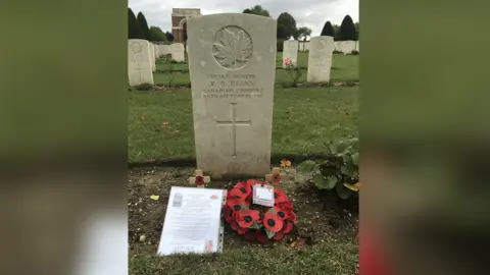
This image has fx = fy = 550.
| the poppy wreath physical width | 0.3 m |
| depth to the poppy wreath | 2.1 m |
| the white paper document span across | 0.2 m |
